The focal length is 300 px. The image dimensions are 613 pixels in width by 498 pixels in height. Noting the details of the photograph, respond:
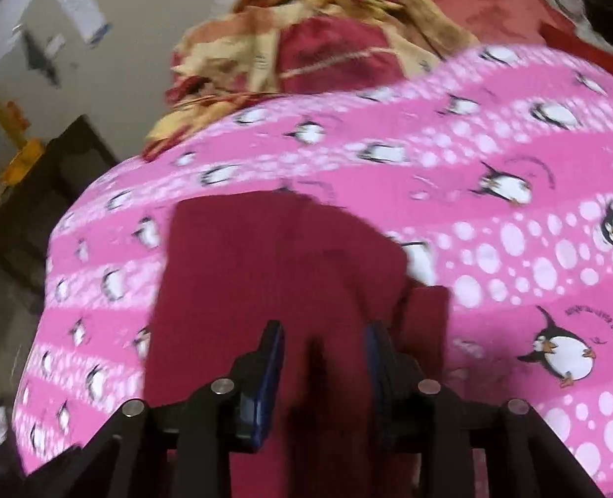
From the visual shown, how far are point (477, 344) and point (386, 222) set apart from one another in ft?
0.371

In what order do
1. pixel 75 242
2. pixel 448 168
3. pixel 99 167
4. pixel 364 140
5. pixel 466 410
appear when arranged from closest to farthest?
pixel 466 410, pixel 448 168, pixel 364 140, pixel 75 242, pixel 99 167

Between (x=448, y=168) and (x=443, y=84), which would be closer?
(x=448, y=168)

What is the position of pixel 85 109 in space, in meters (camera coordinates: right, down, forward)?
(-1.323, -0.815, 1.298)

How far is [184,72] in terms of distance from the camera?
1.924ft

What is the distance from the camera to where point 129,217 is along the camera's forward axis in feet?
1.165

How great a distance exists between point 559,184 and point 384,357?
0.674 feet

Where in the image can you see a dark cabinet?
(56, 185)

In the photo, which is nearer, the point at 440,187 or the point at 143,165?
the point at 440,187

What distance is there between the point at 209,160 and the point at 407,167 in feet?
0.839

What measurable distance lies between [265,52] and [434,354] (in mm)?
674

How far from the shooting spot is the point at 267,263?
194 millimetres

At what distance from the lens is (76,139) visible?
4.317 ft

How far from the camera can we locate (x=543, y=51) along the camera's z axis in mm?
245

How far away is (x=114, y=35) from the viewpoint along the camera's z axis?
0.956 m

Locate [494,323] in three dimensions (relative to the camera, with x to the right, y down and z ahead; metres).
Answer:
(0.127, 0.051, 0.173)

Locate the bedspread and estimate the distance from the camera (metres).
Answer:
(550, 215), 0.169 metres

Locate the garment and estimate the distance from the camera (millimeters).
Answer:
(278, 264), 191 millimeters

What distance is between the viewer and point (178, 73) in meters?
0.603

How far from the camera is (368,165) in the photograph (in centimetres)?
26.5
